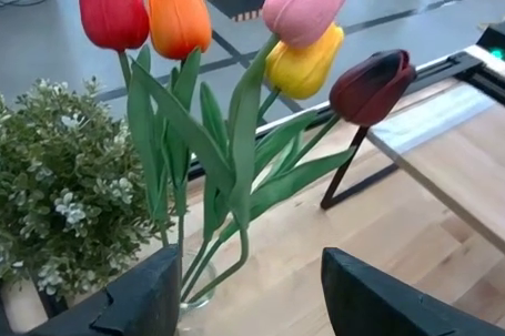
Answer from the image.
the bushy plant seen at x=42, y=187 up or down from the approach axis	down
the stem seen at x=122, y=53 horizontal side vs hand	left
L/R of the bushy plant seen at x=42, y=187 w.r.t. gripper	left
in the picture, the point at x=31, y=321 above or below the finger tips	below
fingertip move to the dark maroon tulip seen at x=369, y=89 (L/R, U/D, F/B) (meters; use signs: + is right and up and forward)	(0.066, 0.047, 0.101)
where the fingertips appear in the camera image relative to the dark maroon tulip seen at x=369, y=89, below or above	below
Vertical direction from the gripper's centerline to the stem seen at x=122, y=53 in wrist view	up
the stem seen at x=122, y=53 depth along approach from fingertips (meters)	0.108
